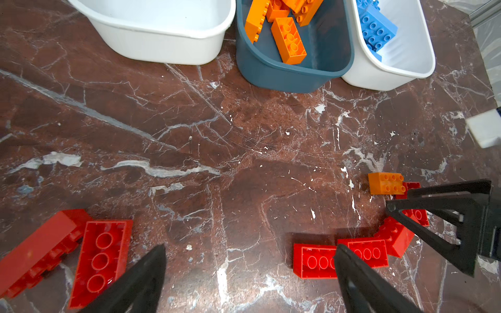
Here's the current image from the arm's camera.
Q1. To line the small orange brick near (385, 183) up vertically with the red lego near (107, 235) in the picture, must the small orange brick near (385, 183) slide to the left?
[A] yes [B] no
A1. [A]

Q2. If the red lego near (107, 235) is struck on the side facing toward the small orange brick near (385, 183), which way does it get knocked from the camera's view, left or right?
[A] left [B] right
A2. [A]

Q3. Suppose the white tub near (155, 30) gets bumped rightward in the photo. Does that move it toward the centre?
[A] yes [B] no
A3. [A]

